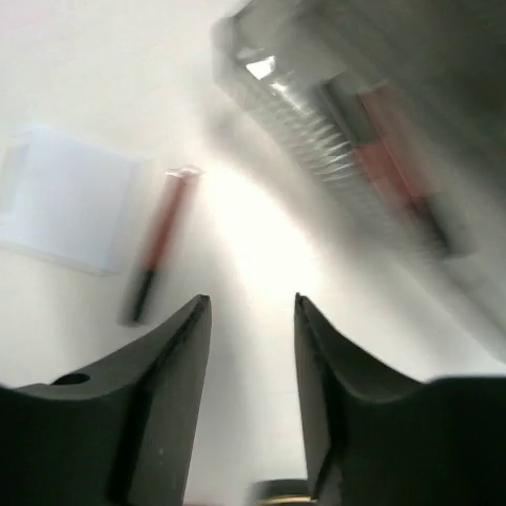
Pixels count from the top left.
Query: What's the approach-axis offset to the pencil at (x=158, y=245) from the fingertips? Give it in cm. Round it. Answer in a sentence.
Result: The approach depth from the fingertips to the pencil at (x=158, y=245) is about 9 centimetres.
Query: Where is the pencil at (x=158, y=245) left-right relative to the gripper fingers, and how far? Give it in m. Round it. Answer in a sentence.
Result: Compared with the fingertips, the pencil at (x=158, y=245) sits off to the side by 0.06 metres to the left.
